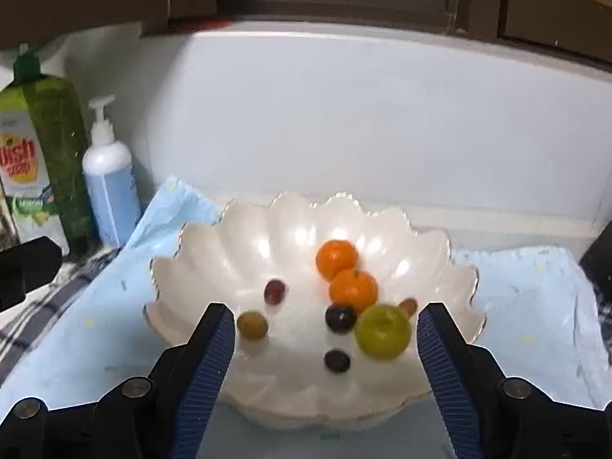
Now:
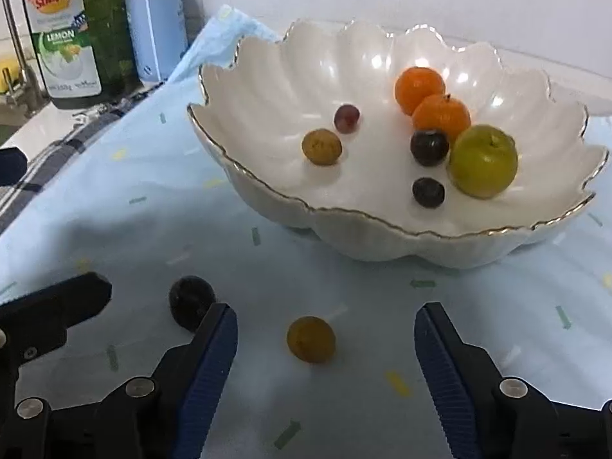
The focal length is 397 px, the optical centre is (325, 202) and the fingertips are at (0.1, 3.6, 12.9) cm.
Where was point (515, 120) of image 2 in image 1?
[416, 285]
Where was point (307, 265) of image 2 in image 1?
[239, 432]
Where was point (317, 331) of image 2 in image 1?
out of view
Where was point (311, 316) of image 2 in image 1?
out of view
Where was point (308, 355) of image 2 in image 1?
out of view
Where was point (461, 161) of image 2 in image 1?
[362, 336]
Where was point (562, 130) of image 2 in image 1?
[457, 291]
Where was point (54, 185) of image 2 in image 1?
[40, 346]
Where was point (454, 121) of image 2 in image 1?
[362, 295]
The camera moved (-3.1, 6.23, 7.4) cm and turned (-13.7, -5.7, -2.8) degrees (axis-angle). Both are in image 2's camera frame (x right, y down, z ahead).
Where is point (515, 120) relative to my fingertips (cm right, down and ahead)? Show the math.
Match in image 1: (416, 285)
Lens distortion: too large to triangulate
Depth ≈ 29.9 cm
Right of the camera ≈ 15.8 cm
Down from the camera ≈ -6.9 cm
From the fingertips = (right, down, depth) − fingertips = (15.8, -6.9, 29.9) − (0.1, 3.6, 12.9) = (15.7, -10.5, 17.0) cm
Between the fingers? no
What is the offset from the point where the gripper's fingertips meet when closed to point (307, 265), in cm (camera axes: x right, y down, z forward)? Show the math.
Match in image 1: (239, 432)
Lens distortion: too large to triangulate
Depth ≈ 22.3 cm
Right of the camera = (x − centre x) × depth / focal length = (307 − 325) × 22.3 / 397 = -1.0 cm
Down from the camera = (y − centre y) × depth / focal length = (265 − 202) × 22.3 / 397 = 3.5 cm
From the fingertips = (right, down, depth) − fingertips = (-1.0, 3.5, 22.3) − (0.1, 3.6, 12.9) = (-1.1, -0.1, 9.4) cm
Between the fingers? no
